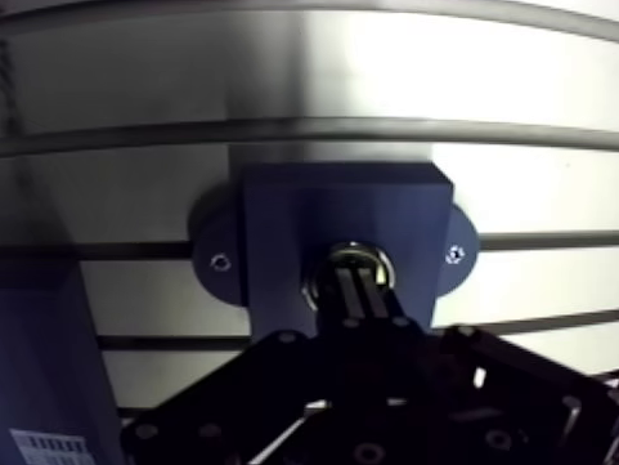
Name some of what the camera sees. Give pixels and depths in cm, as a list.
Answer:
- bearing [355,260]: 17.5 cm

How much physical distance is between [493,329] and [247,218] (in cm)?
14.6

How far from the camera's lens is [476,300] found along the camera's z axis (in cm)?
22.6

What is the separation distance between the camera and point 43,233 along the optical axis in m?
0.19

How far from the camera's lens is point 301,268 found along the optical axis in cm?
17.9

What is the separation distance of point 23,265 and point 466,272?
0.19m

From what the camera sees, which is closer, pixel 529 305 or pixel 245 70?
pixel 245 70

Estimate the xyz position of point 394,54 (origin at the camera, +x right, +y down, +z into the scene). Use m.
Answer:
(0.032, -0.065, 0.172)

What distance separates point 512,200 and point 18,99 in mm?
209

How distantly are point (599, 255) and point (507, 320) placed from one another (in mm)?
59

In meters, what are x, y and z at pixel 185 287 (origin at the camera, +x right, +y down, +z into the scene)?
(-0.053, 0.024, 0.209)

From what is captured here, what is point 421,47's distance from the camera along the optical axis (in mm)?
171

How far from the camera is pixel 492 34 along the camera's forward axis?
6.71 inches

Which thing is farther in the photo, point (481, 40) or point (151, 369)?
point (151, 369)

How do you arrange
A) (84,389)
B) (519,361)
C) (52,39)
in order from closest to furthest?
(519,361) < (52,39) < (84,389)

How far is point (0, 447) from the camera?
243 mm

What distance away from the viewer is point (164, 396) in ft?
0.78

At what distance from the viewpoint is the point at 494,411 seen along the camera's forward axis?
91 mm
